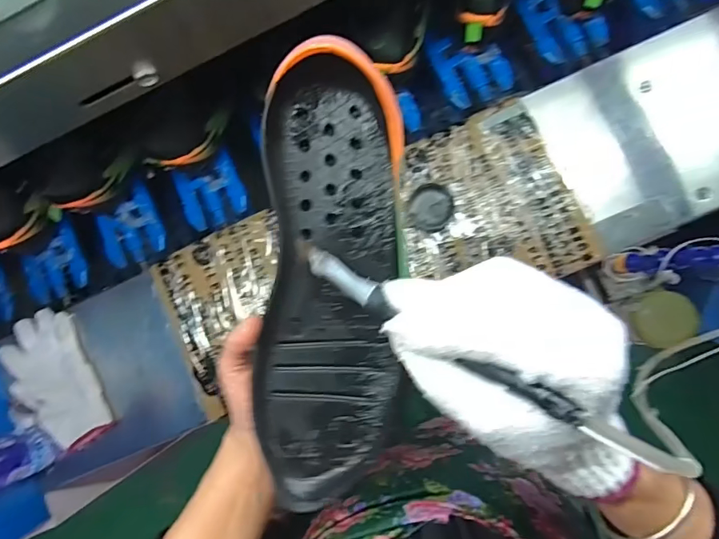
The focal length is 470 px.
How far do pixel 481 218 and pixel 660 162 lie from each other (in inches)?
31.34

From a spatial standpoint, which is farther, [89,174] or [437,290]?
[89,174]

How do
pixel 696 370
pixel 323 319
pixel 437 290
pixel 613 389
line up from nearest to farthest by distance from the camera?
pixel 613 389 → pixel 437 290 → pixel 323 319 → pixel 696 370

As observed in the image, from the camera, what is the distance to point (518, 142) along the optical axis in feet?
2.093

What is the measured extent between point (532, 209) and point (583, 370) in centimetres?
45.6

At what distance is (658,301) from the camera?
2.072ft

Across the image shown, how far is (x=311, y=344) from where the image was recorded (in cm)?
30.4

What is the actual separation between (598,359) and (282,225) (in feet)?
0.585

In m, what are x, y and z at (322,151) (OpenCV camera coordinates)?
(-0.023, -0.072, 0.284)

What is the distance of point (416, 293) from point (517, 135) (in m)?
0.474

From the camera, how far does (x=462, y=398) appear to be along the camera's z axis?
23.2cm

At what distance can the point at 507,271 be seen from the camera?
0.248 meters

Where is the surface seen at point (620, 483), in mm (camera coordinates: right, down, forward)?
(136, 112, 255)

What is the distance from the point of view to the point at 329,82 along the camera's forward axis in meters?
0.269

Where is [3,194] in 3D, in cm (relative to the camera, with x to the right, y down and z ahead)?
(-49.2, -10.4, 61.4)

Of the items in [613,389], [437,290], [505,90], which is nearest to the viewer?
[613,389]

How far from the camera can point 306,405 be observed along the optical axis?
0.306m

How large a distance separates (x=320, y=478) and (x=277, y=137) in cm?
21.2

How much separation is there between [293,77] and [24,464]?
0.635 metres

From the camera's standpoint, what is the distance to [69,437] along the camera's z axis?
0.624 m

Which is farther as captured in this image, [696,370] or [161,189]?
[696,370]

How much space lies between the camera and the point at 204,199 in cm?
70.5

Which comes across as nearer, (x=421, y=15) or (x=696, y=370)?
(x=421, y=15)
